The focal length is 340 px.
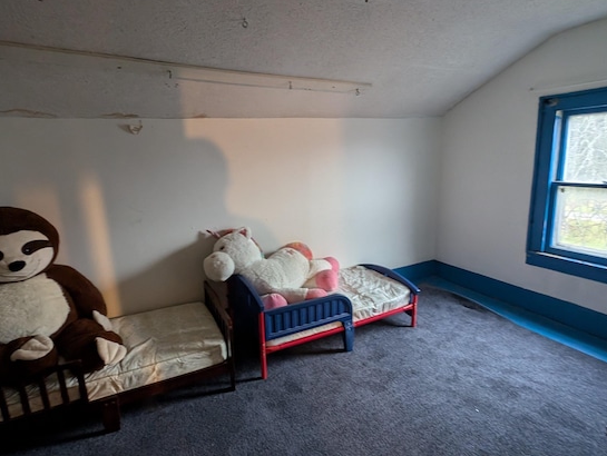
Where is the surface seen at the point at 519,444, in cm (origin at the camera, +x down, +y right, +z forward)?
(101, 100, 159)

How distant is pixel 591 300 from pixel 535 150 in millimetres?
1186

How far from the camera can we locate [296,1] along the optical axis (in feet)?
5.01

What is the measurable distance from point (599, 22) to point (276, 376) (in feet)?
10.1

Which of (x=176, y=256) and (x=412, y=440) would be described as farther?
(x=176, y=256)

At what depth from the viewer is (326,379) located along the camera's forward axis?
80.8 inches

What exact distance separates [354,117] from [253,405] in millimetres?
2340

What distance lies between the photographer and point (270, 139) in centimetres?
259

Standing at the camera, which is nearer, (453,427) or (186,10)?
(186,10)

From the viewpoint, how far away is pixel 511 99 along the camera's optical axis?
2.79 m

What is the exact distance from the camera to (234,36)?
1645 millimetres

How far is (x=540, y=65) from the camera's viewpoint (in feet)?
8.45

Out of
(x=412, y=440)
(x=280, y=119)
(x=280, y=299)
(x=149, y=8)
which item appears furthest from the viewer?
(x=280, y=119)

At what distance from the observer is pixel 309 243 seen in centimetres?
293

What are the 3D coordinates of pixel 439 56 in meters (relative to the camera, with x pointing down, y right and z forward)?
(-1.16, 0.91, 2.28)

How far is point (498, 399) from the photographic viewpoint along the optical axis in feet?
6.14

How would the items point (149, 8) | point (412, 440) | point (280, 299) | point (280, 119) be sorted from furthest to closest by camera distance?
1. point (280, 119)
2. point (280, 299)
3. point (412, 440)
4. point (149, 8)

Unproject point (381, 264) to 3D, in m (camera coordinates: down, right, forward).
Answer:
(0.36, 0.77, 3.37)

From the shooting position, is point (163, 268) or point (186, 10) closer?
point (186, 10)

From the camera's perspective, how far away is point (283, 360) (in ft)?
7.36

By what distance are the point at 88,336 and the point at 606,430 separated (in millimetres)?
2599

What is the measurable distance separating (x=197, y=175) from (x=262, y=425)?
162 centimetres

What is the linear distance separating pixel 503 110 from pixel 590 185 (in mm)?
873
